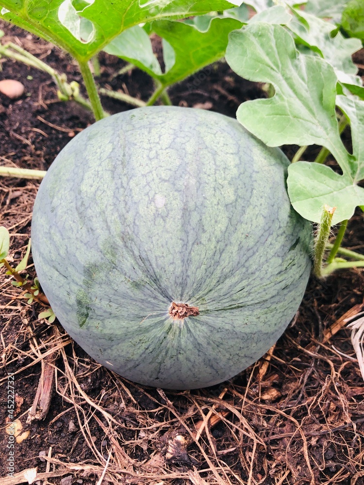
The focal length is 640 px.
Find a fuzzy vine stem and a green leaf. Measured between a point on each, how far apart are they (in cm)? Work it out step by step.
Fuzzy vine stem: pixel (322, 240), depth ≈ 44.6 cm
Green leaf: pixel (291, 88), depth ≈ 47.5 cm
Gap across the image ≈ 11.4 cm
Depth gap = 47.5 - 44.6 = 2.9 cm
Total distance = √(gap across the image² + depth gap²) = √(11.4² + 2.9²) = 11.8 cm
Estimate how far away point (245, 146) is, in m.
0.445
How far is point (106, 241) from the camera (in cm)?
40.7
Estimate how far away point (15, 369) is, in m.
0.476
